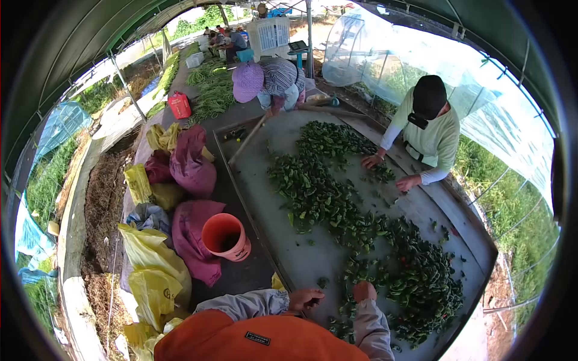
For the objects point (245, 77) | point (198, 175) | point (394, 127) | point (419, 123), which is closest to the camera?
point (419, 123)

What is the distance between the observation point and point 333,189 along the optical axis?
3.091 ft

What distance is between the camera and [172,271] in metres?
0.95

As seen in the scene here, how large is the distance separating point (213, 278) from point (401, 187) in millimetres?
1475

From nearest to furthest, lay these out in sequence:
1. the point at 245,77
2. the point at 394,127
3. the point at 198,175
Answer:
the point at 394,127
the point at 245,77
the point at 198,175

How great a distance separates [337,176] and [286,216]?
1.247ft

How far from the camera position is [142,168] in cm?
139.7

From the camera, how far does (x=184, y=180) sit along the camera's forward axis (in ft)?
5.01

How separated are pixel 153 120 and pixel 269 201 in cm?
344.9

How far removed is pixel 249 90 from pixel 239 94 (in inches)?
4.20

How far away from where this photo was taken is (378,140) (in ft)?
4.05

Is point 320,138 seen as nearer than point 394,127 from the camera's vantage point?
No

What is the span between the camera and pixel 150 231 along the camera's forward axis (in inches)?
33.00

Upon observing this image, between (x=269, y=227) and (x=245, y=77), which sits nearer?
(x=269, y=227)

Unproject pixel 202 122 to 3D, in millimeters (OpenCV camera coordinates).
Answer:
(-1208, -848, 2472)

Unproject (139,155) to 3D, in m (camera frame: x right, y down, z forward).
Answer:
(-2.465, -0.398, 2.434)

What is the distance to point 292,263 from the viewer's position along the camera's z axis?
715 millimetres

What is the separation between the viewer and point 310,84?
10.079ft

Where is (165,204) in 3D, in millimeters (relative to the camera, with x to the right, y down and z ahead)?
(-1099, 238, 1453)

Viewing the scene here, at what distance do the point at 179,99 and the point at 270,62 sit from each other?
6.397ft

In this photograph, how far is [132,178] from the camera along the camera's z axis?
1407mm

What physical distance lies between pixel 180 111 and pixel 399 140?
3004 millimetres

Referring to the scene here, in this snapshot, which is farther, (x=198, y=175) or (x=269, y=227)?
(x=198, y=175)
